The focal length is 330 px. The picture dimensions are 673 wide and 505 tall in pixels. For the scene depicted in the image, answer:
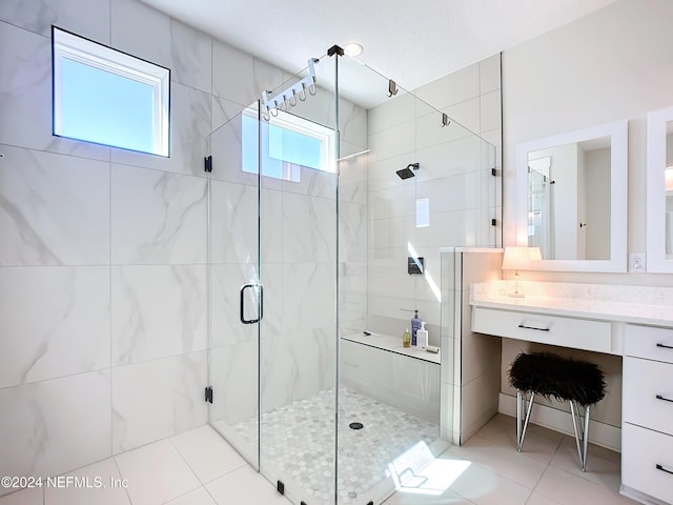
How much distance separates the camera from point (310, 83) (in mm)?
1929

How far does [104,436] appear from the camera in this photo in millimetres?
1854

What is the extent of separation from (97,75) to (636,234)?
130 inches

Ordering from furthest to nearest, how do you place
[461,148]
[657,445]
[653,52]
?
[461,148], [653,52], [657,445]

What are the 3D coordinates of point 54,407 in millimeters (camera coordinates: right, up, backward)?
(-1478, -812, -1710)

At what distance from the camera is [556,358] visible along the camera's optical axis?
79.7 inches

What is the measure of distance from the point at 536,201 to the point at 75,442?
3.21m

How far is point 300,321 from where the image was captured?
7.51ft

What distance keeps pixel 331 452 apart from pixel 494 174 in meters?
2.22

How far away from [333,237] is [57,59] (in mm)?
1783

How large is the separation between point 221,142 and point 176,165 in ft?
1.10

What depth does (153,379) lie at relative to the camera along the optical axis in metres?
2.03

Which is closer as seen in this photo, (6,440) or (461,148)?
(6,440)

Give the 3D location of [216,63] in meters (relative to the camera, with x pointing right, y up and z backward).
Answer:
(-0.85, 1.33, -2.29)

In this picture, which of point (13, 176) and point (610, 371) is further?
point (610, 371)

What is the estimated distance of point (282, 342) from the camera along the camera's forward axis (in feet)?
7.34

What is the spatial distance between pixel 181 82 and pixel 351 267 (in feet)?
5.50

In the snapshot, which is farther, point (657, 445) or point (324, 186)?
point (324, 186)

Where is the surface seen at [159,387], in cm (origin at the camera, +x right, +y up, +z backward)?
(-111, -85, -205)

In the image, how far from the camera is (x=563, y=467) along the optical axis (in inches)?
70.7

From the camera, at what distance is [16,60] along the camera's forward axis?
1610mm

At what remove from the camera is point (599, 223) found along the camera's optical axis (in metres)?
2.05

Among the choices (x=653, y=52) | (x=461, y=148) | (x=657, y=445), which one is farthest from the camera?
(x=461, y=148)
